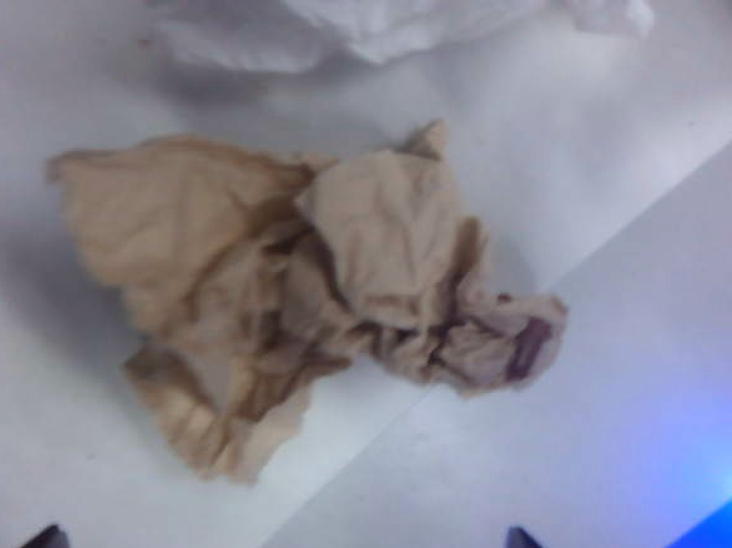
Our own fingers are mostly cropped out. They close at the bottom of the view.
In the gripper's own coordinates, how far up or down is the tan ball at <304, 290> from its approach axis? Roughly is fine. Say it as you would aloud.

Up: two centimetres.

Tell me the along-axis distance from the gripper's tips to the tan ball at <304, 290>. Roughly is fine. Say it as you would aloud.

Five centimetres.

